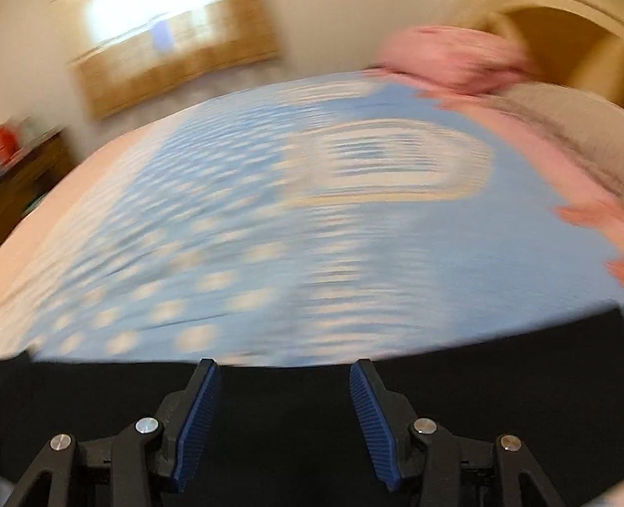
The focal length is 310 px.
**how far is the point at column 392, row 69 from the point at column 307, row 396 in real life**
49.0 inches

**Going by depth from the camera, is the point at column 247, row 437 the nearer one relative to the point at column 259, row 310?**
yes

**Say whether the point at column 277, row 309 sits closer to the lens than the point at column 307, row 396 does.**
no

